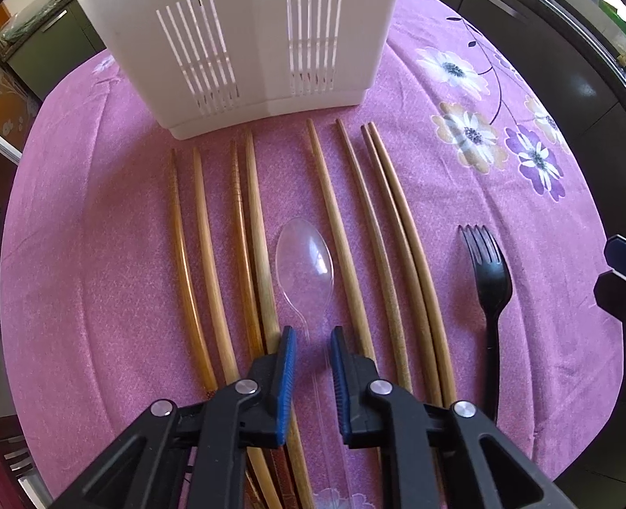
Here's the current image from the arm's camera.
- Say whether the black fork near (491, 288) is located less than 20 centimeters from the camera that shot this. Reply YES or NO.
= YES
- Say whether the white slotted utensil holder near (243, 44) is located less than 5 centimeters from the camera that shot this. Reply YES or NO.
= NO
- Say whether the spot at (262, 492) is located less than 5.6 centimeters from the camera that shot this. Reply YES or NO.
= NO
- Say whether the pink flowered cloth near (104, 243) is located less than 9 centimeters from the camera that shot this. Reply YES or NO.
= NO
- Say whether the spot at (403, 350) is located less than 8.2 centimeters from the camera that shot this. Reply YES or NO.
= NO
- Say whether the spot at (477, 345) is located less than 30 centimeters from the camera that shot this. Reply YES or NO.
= YES
